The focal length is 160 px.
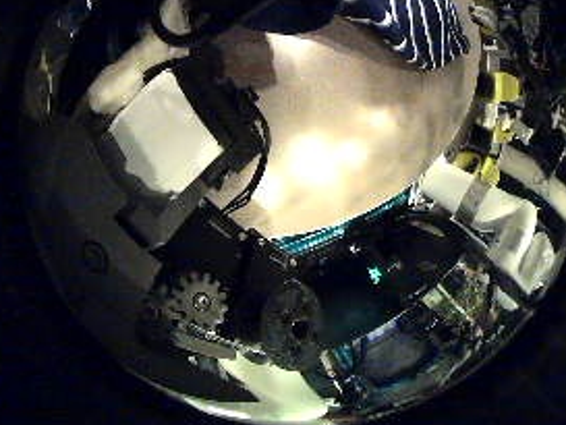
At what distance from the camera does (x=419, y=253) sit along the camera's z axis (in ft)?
0.963

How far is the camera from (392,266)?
253mm

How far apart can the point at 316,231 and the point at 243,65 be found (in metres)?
0.277

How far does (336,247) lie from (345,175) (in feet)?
0.809

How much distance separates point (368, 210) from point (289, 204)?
114mm

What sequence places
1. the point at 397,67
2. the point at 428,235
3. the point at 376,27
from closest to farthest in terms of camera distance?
the point at 376,27
the point at 397,67
the point at 428,235

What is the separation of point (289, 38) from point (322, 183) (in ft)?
0.420

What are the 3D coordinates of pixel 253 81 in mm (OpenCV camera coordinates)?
(-23, -83, 78)

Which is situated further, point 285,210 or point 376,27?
point 285,210

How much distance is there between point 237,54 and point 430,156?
0.927 ft

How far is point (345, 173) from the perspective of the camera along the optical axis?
0.480ft

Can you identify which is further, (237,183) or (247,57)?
(237,183)

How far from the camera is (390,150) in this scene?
141 millimetres

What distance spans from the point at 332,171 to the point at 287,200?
5.2 centimetres

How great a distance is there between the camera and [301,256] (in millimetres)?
345

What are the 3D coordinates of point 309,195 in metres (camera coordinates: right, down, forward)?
(0.026, -0.015, 0.156)

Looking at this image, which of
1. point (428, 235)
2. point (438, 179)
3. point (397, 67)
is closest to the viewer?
point (397, 67)

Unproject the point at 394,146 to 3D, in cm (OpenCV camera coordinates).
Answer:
(12.6, -6.4, 13.8)

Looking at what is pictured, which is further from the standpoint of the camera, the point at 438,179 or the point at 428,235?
the point at 428,235

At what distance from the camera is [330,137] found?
0.117 meters

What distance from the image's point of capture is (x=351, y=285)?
340mm

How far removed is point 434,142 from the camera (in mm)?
152

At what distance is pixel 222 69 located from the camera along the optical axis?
0.227 ft
